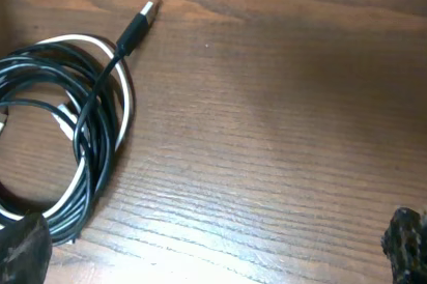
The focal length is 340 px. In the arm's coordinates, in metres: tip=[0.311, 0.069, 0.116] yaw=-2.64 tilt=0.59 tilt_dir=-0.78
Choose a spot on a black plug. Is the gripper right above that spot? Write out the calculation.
Black plug: pixel (143, 21)
Spot straight below the gripper: (249, 205)
Error right in the image ≈ -0.071 m
Error up in the image ≈ 0.126 m
Image right, in the arm's axes = (cos(yaw), sin(yaw)) = (cos(-2.64), sin(-2.64)) = (-0.877, -0.481)
Image up, in the arm's axes = (-sin(yaw), cos(yaw)) = (0.481, -0.877)
Move = error right * image right + error up * image up = -0.071 * (-0.877, -0.481) + 0.126 * (0.481, -0.877) = (0.123, -0.076) m
Goal = tip + move = (0.311, 0.069) + (0.123, -0.076) = (0.434, -0.007) m
Length of the move = sqrt(0.123^2 + (-0.076)^2) = 0.145 m
Lined up (within 0.02 m)? 0.145 >= 0.02, so no
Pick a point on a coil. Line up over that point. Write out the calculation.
Coil: pixel (29, 142)
Spot straight below the gripper: (249, 205)
Error right in the image ≈ -0.167 m
Error up in the image ≈ 0.043 m
Image right, in the arm's axes = (cos(yaw), sin(yaw)) = (cos(-2.64), sin(-2.64)) = (-0.877, -0.481)
Image up, in the arm's axes = (-sin(yaw), cos(yaw)) = (0.481, -0.877)
Move = error right * image right + error up * image up = -0.167 * (-0.877, -0.481) + 0.043 * (0.481, -0.877) = (0.167, 0.043) m
Goal = tip + move = (0.311, 0.069) + (0.167, 0.043) = (0.478, 0.112) m
Length of the move = sqrt(0.167^2 + 0.043^2) = 0.172 m
Lined up before moving (within 0.02 m)? 0.172 >= 0.02, so no
